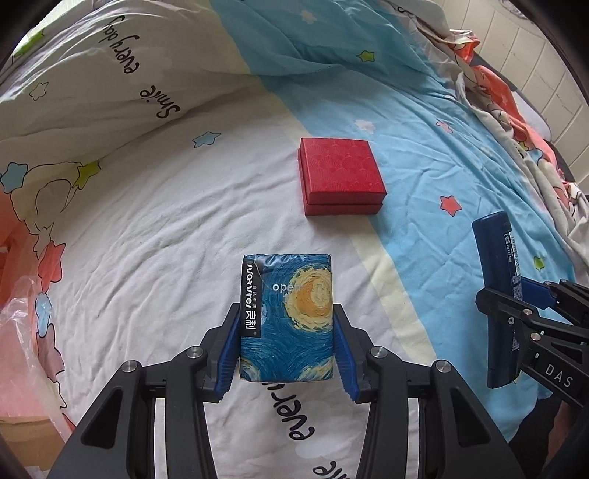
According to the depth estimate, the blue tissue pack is 10cm from the camera.
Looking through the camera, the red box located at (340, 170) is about 18cm away.
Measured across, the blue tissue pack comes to 4cm.
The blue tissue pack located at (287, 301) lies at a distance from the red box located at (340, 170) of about 13cm.
